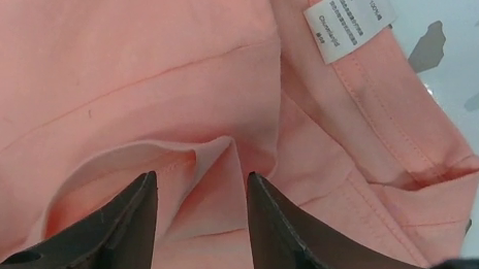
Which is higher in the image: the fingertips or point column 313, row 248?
In the image, the fingertips appear higher than point column 313, row 248.
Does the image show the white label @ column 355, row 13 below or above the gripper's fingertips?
The white label @ column 355, row 13 appears above the gripper's fingertips in the image.
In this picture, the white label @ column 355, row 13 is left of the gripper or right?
Right.
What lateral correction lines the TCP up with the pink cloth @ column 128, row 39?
I'd say 35mm to the left.
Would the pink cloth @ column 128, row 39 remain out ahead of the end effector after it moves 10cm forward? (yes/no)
no
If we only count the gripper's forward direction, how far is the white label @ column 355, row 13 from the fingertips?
Still 69mm.
